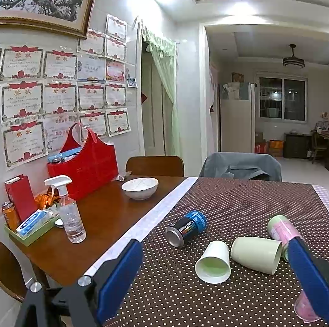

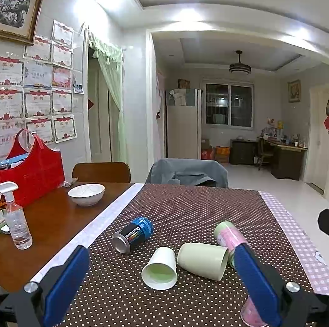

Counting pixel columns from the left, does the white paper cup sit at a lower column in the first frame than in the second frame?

no

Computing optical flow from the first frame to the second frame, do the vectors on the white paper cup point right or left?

left

